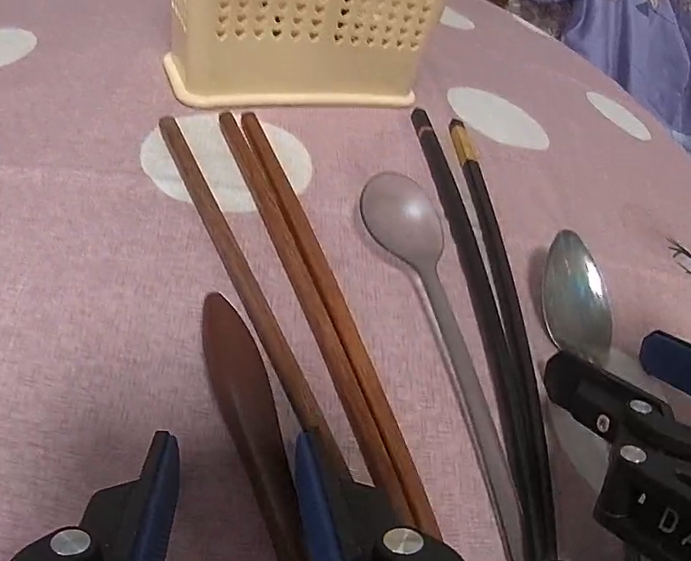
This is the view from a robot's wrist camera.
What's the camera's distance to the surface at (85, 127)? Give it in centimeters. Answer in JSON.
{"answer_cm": 20.0}
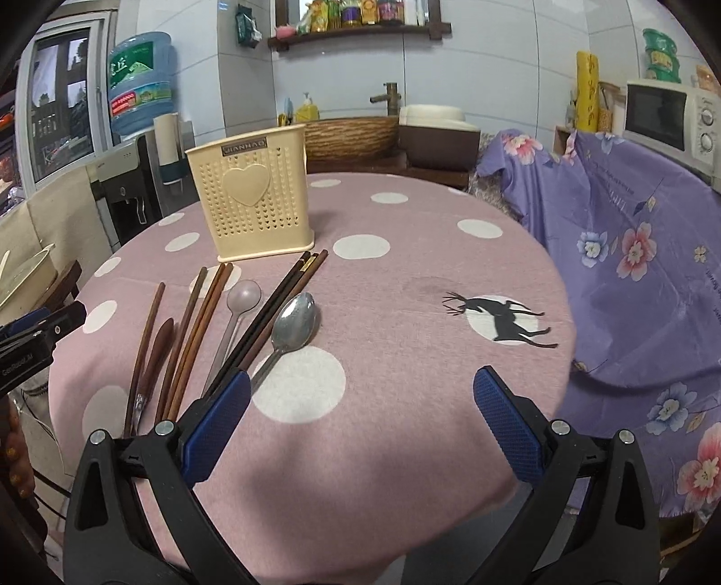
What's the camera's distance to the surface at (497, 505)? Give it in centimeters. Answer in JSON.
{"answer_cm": 11.1}
